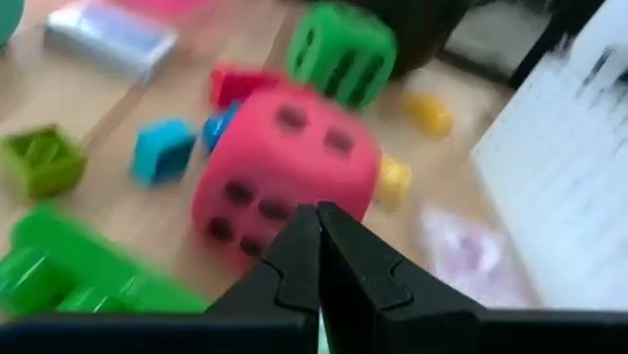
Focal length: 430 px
> How far off is the green die at (343, 51) from the fingertips in each gripper direction, in centimeters? Tell me briefly.
The move is 4.8 cm right, 0.1 cm up and 29.5 cm forward.
> Gripper pointing at the red die at (295, 155) with under 0.7 cm of offset from its axis? Yes or no?
no
> Distance, please: fingertips to the green block at (40, 158). In centimeters, please. Tell me briefly.
Estimated at 17.6 cm.
> In this picture, how far from the camera is the red die at (295, 155), in centimeters? Tell me briefly.
Roughly 20.1 cm.
